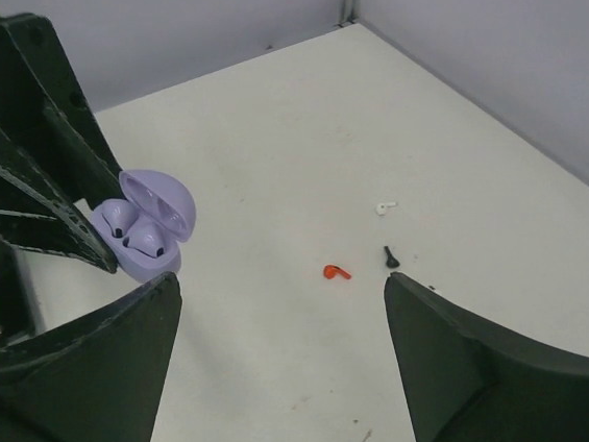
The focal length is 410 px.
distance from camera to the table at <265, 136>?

62.7 cm

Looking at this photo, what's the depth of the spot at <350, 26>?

83.2 cm

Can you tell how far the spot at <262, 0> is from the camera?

77.2 cm

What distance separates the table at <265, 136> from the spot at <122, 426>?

56.2 cm

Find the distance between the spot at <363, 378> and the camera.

41.1 cm

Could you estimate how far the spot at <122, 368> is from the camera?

9.5 cm

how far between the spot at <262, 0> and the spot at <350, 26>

18.6 cm

